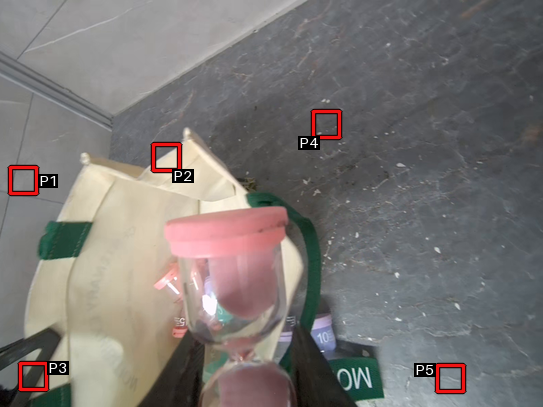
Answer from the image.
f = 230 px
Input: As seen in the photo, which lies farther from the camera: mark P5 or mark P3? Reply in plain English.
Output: I'd go with mark P5.
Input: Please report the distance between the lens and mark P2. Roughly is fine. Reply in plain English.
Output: 0.19 meters, roughly.
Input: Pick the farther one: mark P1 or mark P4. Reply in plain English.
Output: Mark P1 sits farther back.
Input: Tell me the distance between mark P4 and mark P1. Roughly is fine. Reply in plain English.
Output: My estimate is 0.73 meters.
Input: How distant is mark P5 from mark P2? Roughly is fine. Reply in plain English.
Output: My estimate is 0.35 meters.
